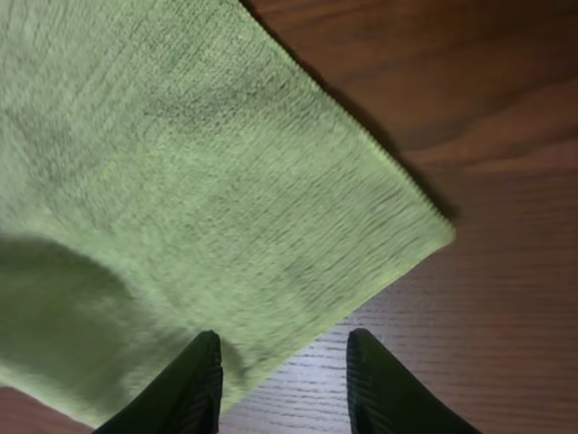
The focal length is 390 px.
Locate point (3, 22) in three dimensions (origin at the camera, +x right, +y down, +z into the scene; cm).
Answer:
(-16.9, -11.5, 22.4)

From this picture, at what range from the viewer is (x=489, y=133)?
0.554 ft

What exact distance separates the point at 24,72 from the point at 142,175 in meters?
0.10

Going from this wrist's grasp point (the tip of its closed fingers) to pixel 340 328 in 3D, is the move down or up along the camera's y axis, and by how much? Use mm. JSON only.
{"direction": "down", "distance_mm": 25}

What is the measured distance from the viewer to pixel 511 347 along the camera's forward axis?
188mm

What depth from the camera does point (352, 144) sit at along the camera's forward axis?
0.610 feet

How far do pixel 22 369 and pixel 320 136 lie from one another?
0.869 feet

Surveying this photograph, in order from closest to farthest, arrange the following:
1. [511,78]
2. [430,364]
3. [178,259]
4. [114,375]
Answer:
[511,78]
[430,364]
[178,259]
[114,375]

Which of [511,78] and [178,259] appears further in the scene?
[178,259]

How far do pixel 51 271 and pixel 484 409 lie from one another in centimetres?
27.2

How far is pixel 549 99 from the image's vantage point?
0.526 ft

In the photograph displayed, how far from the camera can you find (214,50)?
0.634 feet

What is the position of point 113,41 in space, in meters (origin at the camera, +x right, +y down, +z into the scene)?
(-0.095, -0.095, 0.207)

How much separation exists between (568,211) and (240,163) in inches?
5.96

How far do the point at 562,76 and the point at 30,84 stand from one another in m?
0.28

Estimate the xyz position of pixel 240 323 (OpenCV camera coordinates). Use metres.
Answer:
(-0.028, 0.062, 0.226)

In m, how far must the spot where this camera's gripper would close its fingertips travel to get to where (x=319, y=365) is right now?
0.14

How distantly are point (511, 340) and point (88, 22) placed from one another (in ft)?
0.89

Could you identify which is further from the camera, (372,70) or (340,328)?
(340,328)

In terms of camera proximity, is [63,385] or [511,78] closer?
[511,78]

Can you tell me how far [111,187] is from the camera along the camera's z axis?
0.23 metres

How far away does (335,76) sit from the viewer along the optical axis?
18.1 cm

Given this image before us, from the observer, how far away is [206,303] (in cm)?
22.6

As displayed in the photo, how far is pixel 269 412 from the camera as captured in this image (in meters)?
0.24

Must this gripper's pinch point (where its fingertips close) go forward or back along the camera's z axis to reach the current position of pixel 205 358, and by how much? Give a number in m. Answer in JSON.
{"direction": "back", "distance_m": 0.018}

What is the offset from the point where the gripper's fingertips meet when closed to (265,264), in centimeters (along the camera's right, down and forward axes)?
(-1.0, -0.8, 11.9)

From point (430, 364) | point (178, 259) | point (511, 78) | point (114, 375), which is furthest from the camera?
point (114, 375)
